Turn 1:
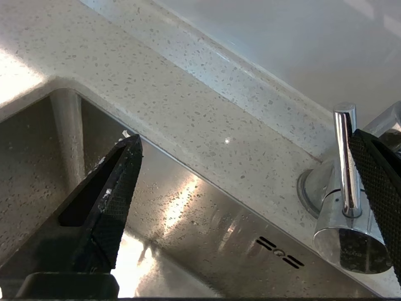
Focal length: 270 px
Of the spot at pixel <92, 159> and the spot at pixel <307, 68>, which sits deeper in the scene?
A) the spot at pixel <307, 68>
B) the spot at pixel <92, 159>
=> B) the spot at pixel <92, 159>
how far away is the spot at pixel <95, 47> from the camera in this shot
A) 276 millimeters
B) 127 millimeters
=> A) 276 millimeters
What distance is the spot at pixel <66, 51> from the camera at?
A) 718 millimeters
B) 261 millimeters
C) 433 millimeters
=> B) 261 millimeters
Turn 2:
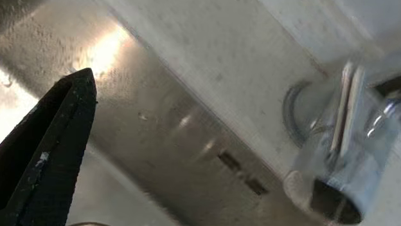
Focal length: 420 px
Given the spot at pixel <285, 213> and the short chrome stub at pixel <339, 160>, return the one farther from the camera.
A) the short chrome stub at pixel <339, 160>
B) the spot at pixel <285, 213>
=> B) the spot at pixel <285, 213>
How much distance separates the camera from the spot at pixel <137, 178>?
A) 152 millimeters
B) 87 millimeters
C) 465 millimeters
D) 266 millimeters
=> C) 465 millimeters
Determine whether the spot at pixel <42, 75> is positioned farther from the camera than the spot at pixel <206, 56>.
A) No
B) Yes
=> B) Yes
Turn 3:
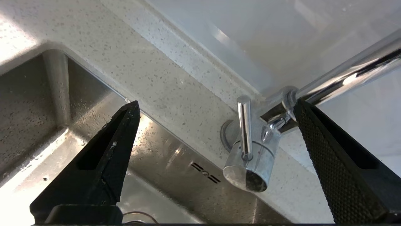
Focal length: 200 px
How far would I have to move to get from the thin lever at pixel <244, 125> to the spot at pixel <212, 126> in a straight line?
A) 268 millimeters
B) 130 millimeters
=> B) 130 millimeters
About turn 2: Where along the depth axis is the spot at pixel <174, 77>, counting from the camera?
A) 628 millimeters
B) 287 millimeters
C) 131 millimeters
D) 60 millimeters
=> B) 287 millimeters
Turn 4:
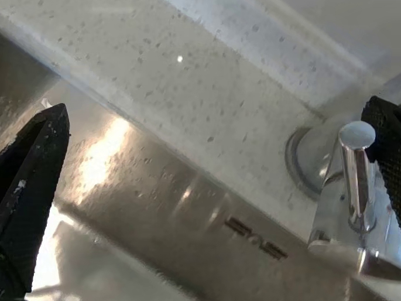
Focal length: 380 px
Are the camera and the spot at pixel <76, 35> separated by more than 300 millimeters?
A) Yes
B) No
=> B) No
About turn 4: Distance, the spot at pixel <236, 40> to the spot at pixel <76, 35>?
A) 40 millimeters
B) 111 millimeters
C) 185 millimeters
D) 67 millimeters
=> B) 111 millimeters
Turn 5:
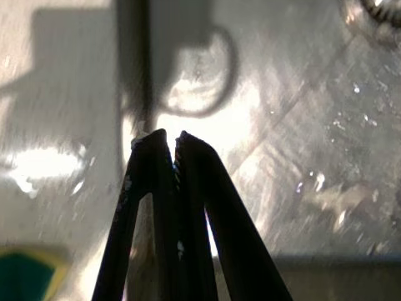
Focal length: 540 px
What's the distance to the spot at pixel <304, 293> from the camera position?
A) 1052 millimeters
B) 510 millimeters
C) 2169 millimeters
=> B) 510 millimeters
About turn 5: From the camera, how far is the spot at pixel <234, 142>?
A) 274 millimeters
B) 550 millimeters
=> B) 550 millimeters
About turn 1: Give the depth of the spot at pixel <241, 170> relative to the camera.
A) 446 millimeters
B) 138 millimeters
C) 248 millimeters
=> C) 248 millimeters
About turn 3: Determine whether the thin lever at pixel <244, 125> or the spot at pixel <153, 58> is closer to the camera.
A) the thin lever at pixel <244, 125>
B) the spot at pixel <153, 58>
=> A) the thin lever at pixel <244, 125>
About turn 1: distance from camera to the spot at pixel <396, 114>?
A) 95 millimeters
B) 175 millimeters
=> B) 175 millimeters
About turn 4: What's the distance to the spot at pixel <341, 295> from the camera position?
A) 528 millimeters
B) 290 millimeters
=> B) 290 millimeters
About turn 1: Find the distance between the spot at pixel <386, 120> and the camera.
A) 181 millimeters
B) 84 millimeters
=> A) 181 millimeters
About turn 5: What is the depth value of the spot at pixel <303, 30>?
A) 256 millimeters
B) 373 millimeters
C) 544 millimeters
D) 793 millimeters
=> C) 544 millimeters
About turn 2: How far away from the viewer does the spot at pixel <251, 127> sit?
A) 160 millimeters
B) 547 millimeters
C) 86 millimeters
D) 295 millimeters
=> D) 295 millimeters
